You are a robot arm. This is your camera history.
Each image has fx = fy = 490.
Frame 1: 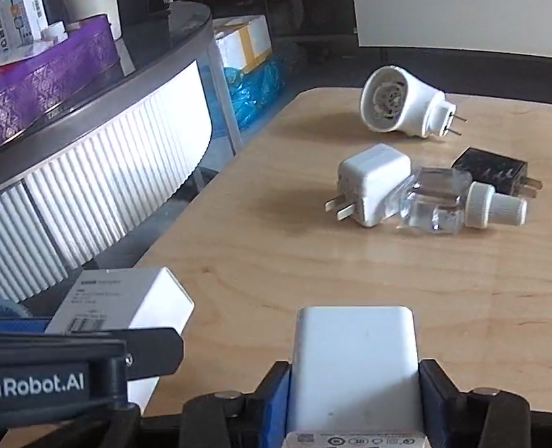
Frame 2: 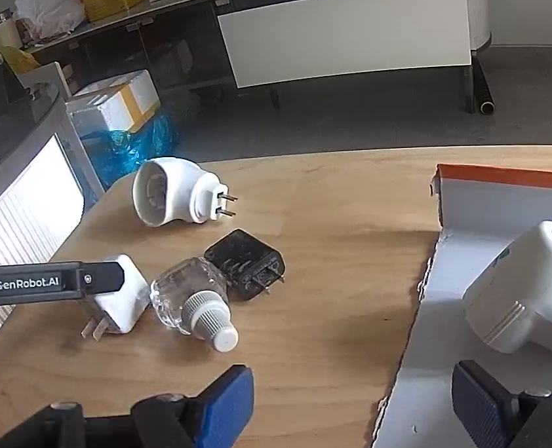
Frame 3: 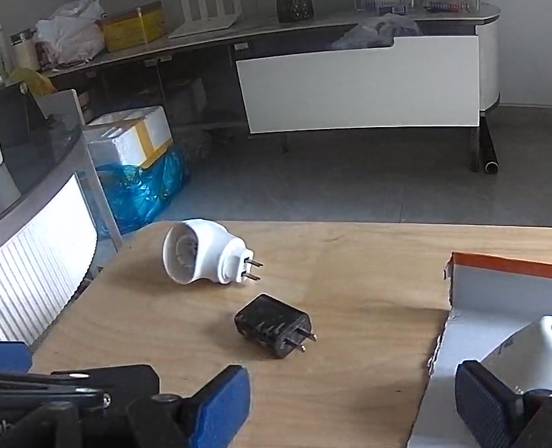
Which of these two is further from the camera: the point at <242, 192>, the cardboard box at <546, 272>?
the point at <242, 192>
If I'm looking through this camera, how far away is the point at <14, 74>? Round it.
1.45 m
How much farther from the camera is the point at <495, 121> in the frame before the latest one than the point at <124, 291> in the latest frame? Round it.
0.70 m
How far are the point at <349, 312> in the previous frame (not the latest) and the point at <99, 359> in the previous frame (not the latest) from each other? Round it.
0.16 m
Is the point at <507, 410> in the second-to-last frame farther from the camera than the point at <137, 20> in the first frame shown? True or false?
false
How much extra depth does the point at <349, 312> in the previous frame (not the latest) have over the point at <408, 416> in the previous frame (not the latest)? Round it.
0.07 m
